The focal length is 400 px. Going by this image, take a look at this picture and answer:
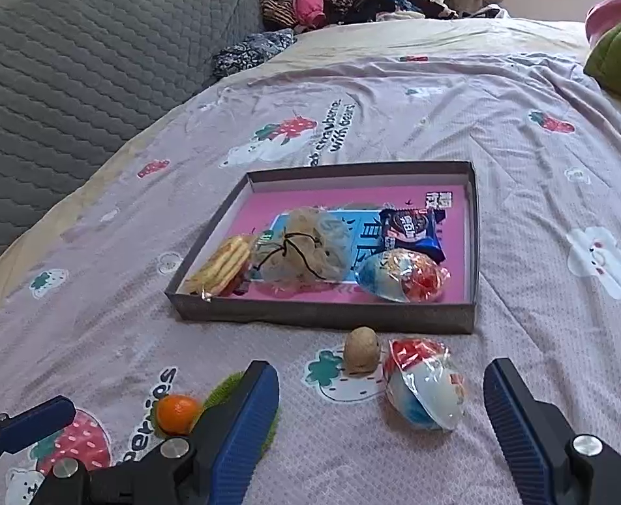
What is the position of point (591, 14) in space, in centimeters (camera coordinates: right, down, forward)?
(57.1, -52.9, 58.7)

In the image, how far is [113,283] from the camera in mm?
475

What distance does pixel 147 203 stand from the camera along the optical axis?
0.62 metres

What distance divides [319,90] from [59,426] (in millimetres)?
800

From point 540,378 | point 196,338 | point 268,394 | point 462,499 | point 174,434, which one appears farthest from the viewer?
point 196,338

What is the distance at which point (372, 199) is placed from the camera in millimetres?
475

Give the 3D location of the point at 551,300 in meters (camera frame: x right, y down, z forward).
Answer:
(0.203, 0.041, 0.295)

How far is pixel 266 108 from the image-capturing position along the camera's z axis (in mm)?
803

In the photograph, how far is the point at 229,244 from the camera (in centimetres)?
42.0

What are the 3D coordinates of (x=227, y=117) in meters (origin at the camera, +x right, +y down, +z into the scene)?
(-0.187, -0.290, 0.826)

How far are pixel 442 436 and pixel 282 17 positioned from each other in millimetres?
1860

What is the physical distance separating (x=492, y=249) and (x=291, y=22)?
1676 mm

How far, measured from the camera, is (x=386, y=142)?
58.4cm

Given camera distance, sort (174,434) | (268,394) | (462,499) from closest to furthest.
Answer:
1. (268,394)
2. (462,499)
3. (174,434)

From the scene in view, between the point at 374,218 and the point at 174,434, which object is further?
the point at 374,218

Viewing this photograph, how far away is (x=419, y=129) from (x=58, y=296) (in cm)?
59.0

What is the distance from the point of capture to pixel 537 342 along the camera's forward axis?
0.27 meters

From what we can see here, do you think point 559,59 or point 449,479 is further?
point 559,59

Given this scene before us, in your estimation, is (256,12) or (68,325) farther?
(256,12)

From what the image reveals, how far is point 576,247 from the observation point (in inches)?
12.67

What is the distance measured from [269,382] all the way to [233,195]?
43.1 cm

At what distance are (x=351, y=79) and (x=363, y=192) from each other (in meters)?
0.47

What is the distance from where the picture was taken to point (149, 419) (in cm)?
31.2
